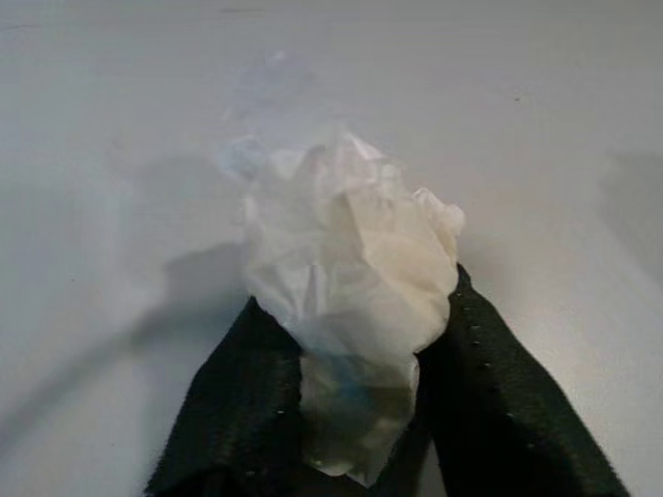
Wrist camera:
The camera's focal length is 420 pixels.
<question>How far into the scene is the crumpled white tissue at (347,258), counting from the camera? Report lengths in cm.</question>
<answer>6.5 centimeters</answer>
